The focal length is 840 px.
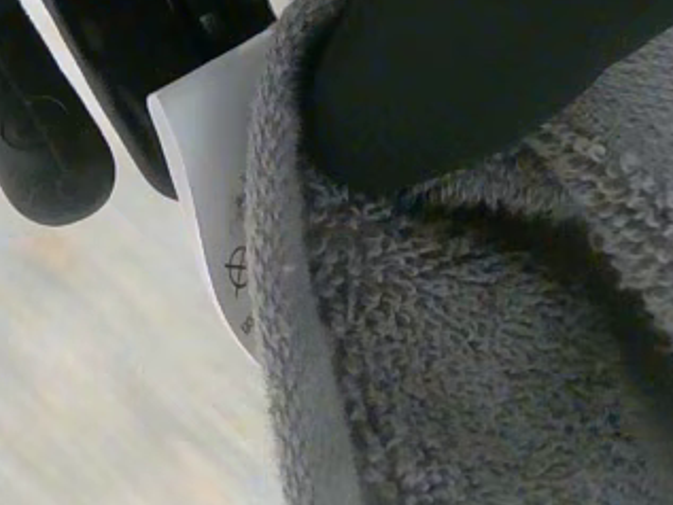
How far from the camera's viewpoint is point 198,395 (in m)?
0.595

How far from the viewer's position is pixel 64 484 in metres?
0.574

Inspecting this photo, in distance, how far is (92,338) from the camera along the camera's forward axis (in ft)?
1.922

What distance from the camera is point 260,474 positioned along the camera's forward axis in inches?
23.52

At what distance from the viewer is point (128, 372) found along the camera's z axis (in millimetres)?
588

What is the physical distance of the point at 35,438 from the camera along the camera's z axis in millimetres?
573

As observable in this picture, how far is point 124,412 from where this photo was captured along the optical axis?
1.920ft

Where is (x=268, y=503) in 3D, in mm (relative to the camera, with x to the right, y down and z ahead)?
(-49, 178, 597)

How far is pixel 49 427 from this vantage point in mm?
576

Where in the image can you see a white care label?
(213, 194)
